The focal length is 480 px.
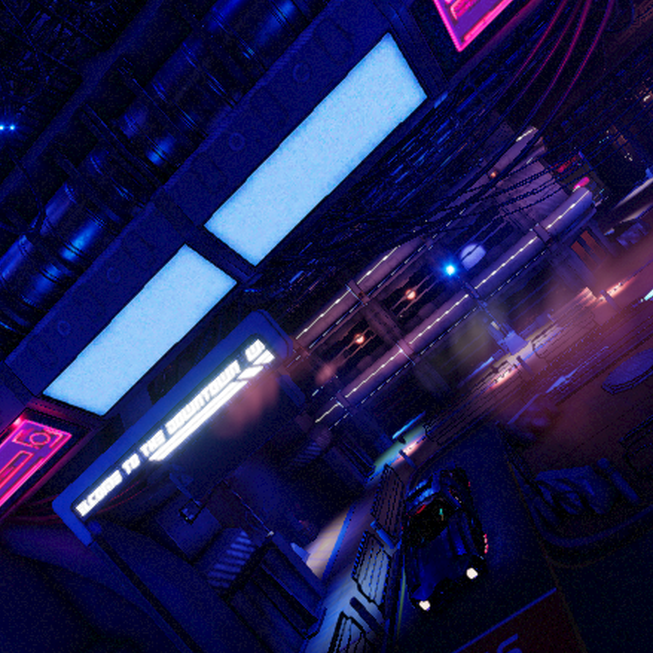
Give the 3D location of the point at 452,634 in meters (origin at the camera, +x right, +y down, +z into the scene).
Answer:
(2.73, 6.64, 9.56)

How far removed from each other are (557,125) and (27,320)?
38785mm

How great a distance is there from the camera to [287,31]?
8.79 m

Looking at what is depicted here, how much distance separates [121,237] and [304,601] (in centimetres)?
1281

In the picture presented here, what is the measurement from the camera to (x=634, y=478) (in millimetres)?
9240

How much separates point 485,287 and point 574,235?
6357 millimetres

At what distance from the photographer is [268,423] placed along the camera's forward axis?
752cm

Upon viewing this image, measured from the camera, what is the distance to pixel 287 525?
23.9m

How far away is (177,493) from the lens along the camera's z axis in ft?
52.1

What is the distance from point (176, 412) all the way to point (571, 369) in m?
15.7

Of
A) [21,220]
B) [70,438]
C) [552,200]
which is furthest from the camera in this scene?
[552,200]

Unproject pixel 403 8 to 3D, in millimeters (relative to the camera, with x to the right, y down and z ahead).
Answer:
(1265, -4998, 7906)

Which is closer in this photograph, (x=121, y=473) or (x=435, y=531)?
(x=121, y=473)

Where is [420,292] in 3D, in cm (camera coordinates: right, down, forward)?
(576, -194, 2870)

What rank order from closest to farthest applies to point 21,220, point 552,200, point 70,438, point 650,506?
1. point 650,506
2. point 21,220
3. point 70,438
4. point 552,200

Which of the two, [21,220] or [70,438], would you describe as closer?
[21,220]

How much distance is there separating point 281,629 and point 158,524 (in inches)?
193

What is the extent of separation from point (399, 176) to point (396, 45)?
41.3 ft

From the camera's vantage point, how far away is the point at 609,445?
1100 cm

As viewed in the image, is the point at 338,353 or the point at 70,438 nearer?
the point at 70,438

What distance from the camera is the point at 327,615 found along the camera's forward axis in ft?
47.9

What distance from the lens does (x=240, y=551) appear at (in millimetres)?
15619

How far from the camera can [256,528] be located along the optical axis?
22.3 metres
